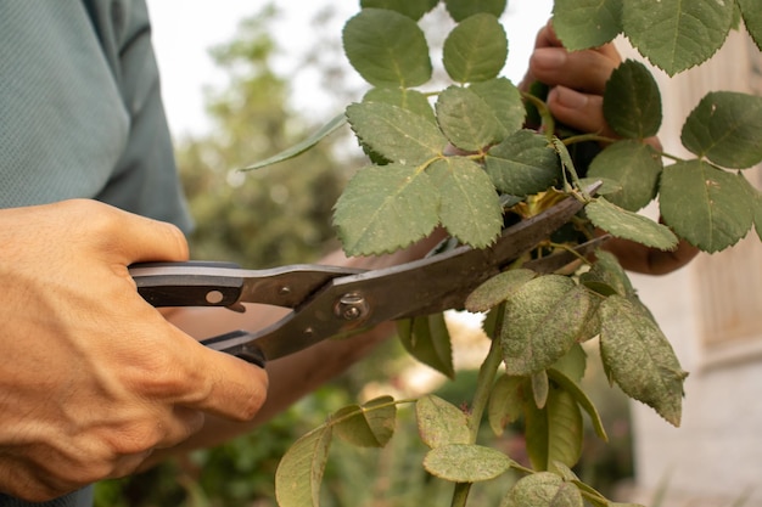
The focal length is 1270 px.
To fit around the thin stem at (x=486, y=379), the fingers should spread 0.006 metres.
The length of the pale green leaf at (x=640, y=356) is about 0.048 metres.
